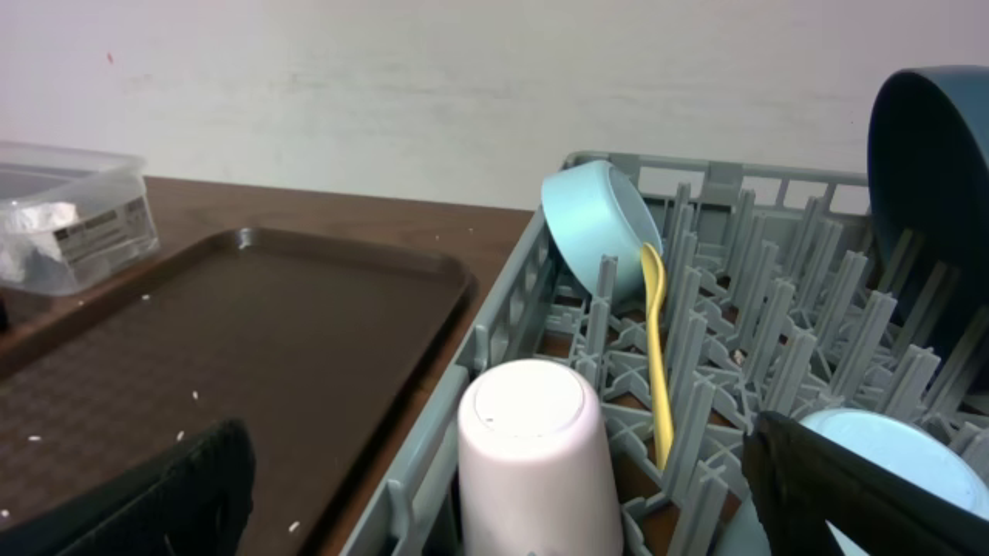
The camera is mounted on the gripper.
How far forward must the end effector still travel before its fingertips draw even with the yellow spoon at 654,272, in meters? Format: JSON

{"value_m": 0.24}

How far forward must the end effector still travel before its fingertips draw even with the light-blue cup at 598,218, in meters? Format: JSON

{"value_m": 0.27}

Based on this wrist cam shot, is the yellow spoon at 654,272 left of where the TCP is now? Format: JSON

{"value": false}

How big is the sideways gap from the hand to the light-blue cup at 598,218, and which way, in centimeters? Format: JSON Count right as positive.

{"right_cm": 7}

